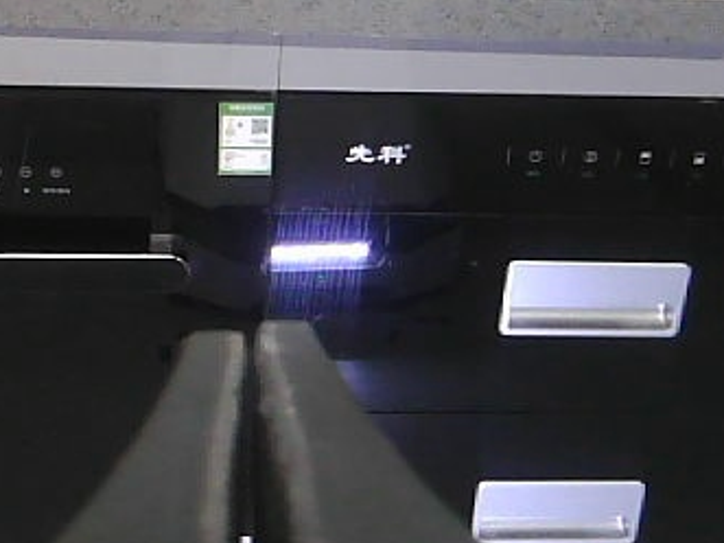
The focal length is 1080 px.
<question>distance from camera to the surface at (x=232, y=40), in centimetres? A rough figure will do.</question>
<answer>Roughly 83 cm.</answer>
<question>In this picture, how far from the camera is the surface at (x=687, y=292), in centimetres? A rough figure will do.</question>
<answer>Roughly 101 cm.</answer>
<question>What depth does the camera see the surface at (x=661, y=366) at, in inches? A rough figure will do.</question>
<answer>Roughly 41 in.</answer>
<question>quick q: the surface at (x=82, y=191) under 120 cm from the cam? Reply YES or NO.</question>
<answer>YES.</answer>
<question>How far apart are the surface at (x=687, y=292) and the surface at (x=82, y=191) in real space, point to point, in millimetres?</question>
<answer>Roughly 536 mm.</answer>
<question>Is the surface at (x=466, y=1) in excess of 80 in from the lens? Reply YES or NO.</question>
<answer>NO.</answer>
